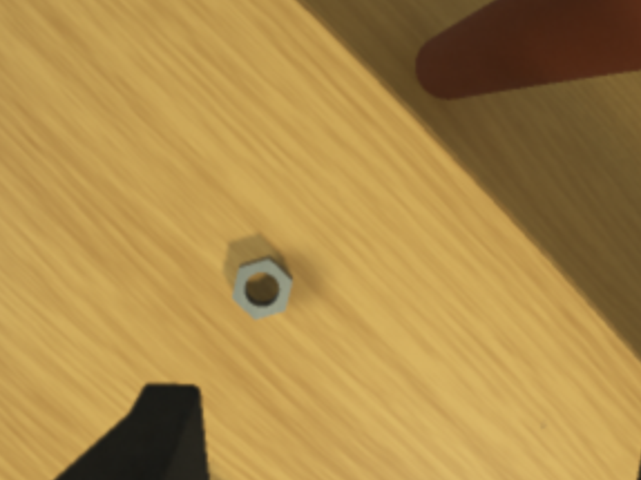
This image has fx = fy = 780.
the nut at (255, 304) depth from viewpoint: 227 mm
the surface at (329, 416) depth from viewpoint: 241 mm
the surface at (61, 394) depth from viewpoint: 236 mm
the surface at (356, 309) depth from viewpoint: 236 mm
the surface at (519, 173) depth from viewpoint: 1043 mm
